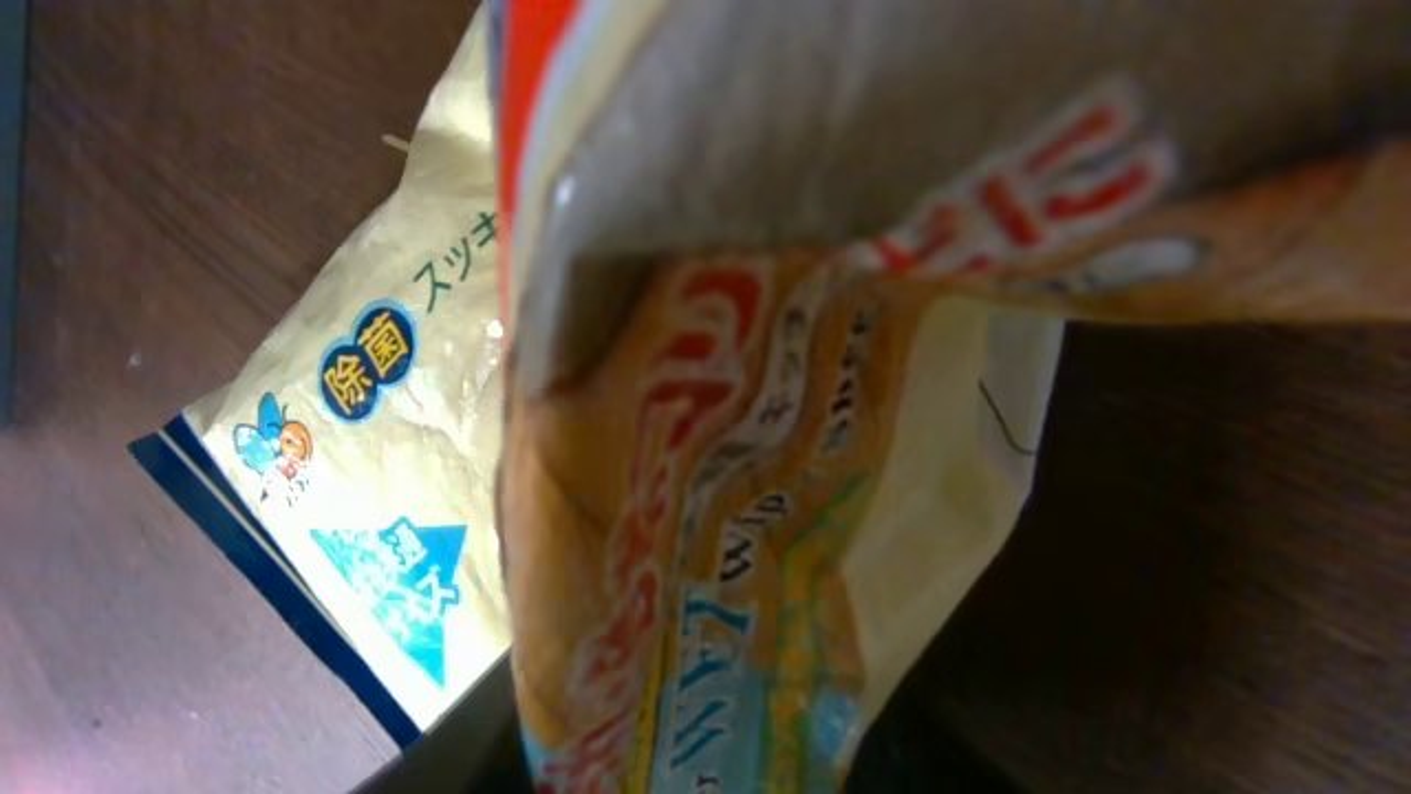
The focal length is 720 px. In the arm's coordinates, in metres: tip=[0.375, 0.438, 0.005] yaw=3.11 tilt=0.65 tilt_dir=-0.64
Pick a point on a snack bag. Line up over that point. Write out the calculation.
Snack bag: at (816, 177)
Spot straight below the gripper: (749, 621)
Gap right in the image: about 0.027 m
Gap up in the image: about 0.054 m
Image right, in the arm's axes = (cos(yaw), sin(yaw)) = (cos(3.11), sin(3.11)) = (-1.000, 0.032)
Image up, in the arm's axes = (-sin(yaw), cos(yaw)) = (-0.032, -1.000)
Move = gap right * image right + gap up * image up = 0.027 * (-1.000, 0.032) + 0.054 * (-0.032, -1.000) = (-0.029, -0.053) m
New position = tip + move = (0.375, 0.438) + (-0.029, -0.053) = (0.346, 0.385) m
Length of the move = sqrt((-0.029)^2 + (-0.053)^2) = 0.060 m
Lined up to begin with (within 0.02 m)? 0.060 >= 0.02, so no
